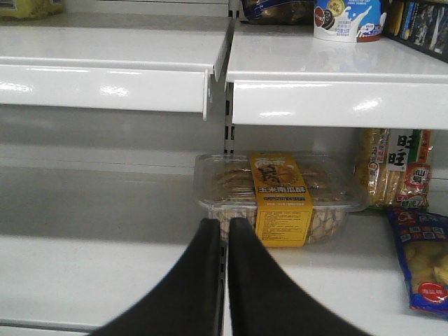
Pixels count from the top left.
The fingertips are 26.8 cm off the shelf.
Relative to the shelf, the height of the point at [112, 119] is 11.2 cm.
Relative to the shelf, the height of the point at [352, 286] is 0.0 cm.
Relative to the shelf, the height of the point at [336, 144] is 8.0 cm.
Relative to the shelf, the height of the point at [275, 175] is 9.4 cm.
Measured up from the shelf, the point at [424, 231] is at 3.4 cm.
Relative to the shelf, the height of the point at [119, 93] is 27.5 cm.
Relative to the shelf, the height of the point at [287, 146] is 7.3 cm.
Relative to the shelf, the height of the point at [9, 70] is 28.9 cm.
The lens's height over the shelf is 35.0 cm.
